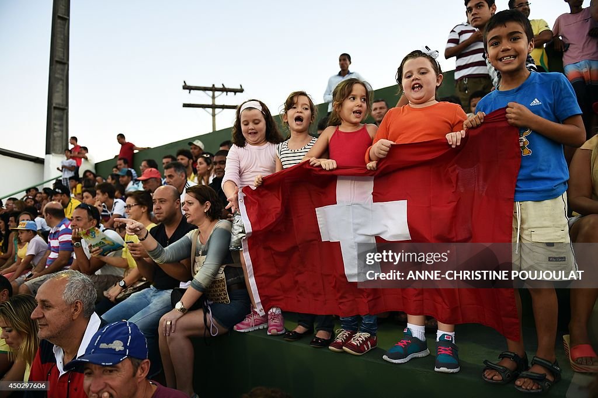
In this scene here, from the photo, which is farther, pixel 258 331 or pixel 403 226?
pixel 258 331

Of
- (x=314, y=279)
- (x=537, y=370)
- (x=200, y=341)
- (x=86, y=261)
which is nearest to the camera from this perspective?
(x=537, y=370)

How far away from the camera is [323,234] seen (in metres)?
2.89

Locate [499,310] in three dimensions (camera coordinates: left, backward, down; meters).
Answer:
(-0.97, -2.22, 0.54)

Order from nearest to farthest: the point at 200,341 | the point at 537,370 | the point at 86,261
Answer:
1. the point at 537,370
2. the point at 200,341
3. the point at 86,261

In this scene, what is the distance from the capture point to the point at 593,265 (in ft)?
7.23

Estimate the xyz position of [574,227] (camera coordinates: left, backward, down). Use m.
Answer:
(-1.45, -2.41, 0.15)

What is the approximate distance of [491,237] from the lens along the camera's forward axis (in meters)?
2.24

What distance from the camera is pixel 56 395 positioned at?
7.84 feet

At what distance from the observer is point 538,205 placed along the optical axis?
2143 mm

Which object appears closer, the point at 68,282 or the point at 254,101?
the point at 68,282

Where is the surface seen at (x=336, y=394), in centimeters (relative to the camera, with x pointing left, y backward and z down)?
(-21, -257, 109)

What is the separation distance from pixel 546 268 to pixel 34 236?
683 centimetres

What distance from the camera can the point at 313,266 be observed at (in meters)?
2.94

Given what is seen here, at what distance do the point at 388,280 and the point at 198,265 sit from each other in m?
1.43

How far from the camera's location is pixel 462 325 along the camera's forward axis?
299 cm

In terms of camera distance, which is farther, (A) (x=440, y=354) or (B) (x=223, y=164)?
(B) (x=223, y=164)

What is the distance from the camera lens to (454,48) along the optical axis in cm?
479

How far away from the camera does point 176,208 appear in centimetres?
384

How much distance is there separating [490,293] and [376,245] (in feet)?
2.09

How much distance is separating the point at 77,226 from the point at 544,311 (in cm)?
406

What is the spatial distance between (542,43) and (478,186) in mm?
2922

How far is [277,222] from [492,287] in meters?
1.36
